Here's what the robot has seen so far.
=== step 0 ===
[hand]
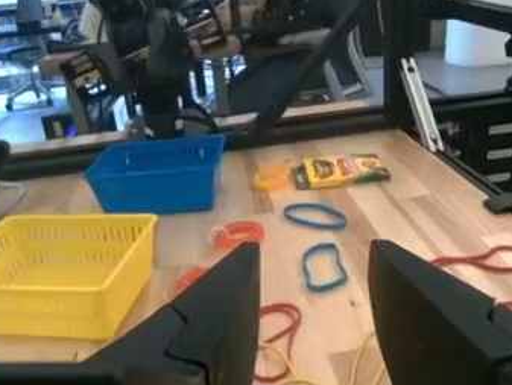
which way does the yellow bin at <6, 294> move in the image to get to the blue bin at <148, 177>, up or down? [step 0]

up

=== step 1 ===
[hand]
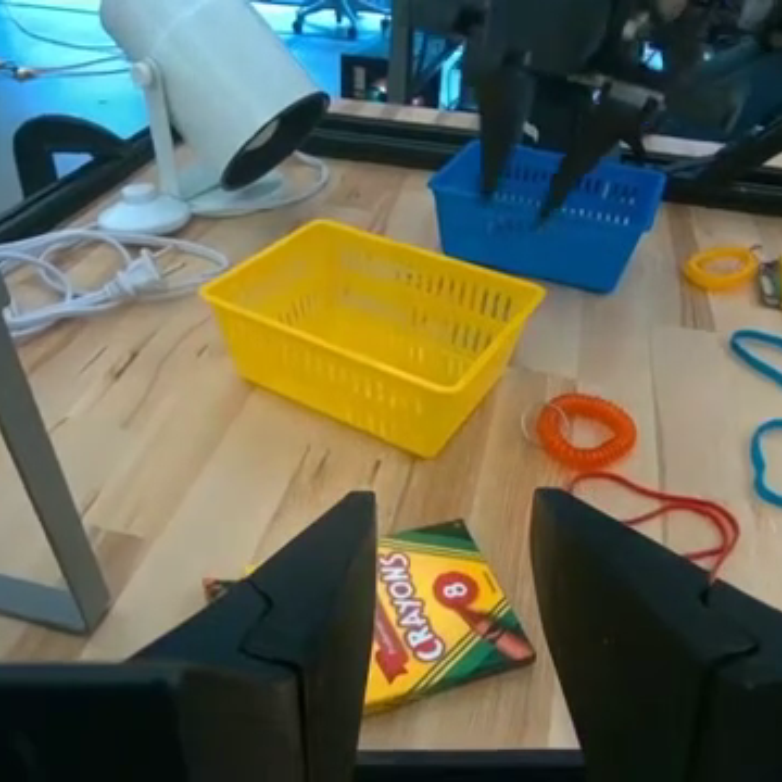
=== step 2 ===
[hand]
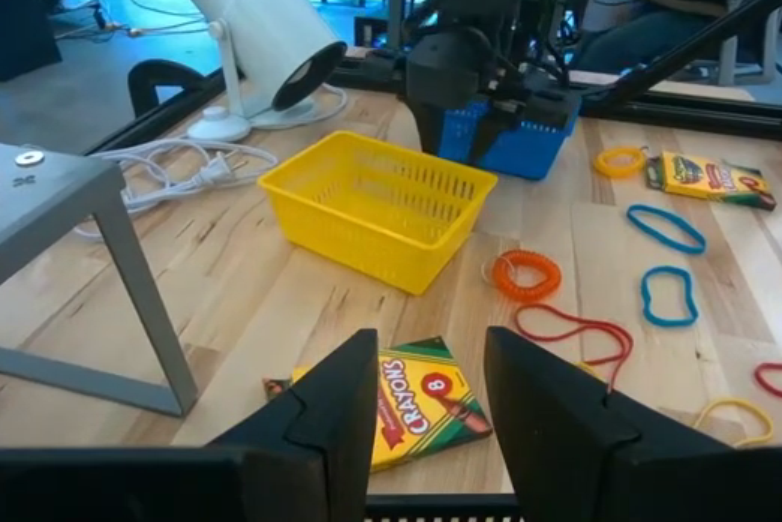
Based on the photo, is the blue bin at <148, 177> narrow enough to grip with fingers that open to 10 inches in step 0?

yes

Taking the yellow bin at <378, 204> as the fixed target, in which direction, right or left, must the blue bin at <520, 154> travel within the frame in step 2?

left

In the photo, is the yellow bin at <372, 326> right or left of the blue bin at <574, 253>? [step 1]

left

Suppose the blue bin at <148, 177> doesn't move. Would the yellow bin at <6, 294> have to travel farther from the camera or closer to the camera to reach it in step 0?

farther

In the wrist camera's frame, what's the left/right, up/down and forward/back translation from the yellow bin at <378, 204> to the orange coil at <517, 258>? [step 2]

right by 4.4 inches, down by 1.9 inches and back by 2.1 inches

